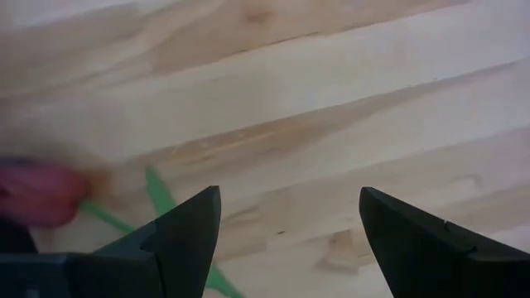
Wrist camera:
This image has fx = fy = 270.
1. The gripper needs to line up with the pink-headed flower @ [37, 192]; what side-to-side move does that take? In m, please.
Left: 0.138 metres
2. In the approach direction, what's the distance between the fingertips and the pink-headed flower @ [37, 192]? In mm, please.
About 33 millimetres
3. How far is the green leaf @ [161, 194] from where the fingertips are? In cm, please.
About 10.1 centimetres
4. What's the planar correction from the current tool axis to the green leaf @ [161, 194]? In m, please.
Left: 0.078 metres; down: 0.030 metres
